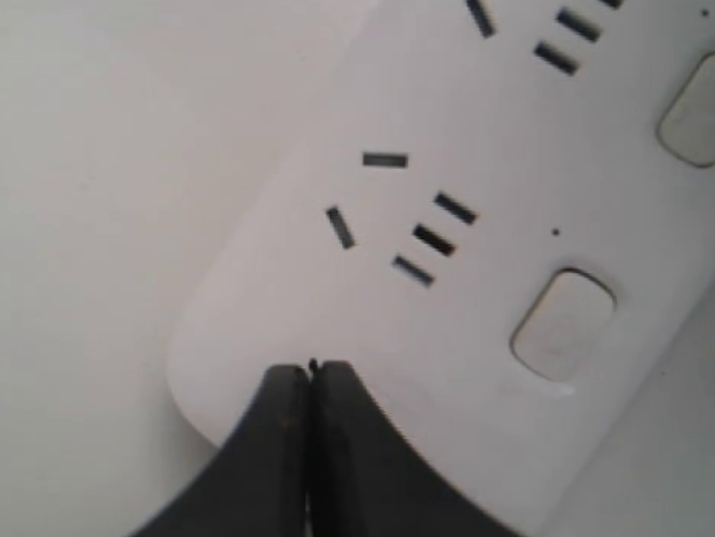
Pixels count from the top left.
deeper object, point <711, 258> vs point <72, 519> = point <72, 519>
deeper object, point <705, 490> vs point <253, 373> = point <705, 490>
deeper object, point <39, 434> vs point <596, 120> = point <39, 434>
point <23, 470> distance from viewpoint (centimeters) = 14.8
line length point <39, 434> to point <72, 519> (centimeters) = 1.8
